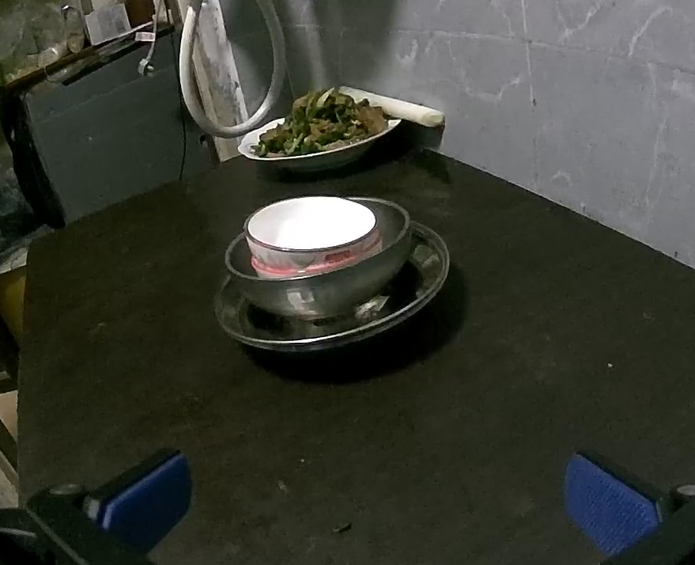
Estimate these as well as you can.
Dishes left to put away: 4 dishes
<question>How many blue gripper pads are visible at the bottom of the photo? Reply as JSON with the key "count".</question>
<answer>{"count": 2}</answer>
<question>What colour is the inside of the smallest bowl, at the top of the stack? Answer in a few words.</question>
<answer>Plain white</answer>
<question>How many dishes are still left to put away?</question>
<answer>There are 4 dishes left to put away.</answer>
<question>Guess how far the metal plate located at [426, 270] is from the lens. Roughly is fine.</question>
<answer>Looks like 0.40m.</answer>
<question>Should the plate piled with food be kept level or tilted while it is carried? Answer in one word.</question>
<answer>Level</answer>
